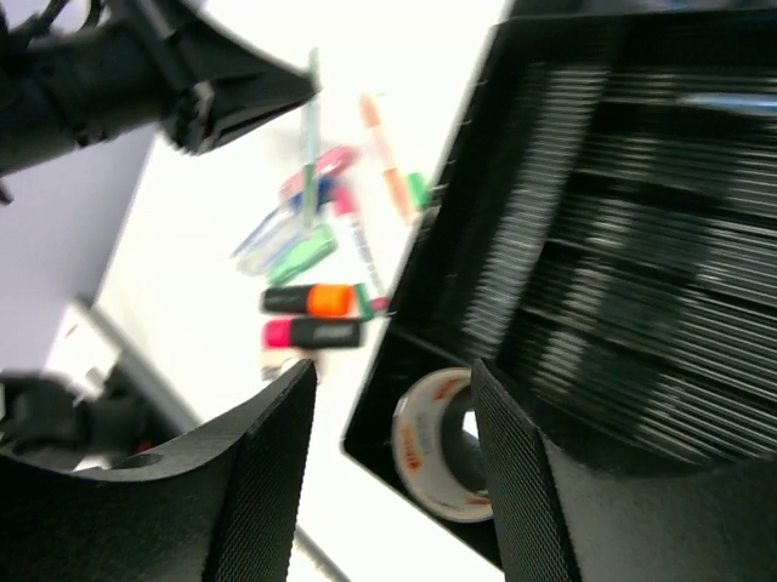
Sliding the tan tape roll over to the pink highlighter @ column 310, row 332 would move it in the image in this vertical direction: up.
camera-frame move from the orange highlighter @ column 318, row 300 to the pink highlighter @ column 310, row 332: 0 inches to the left, 1 inch down and 0 inches forward
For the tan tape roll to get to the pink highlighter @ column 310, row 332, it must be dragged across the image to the left.
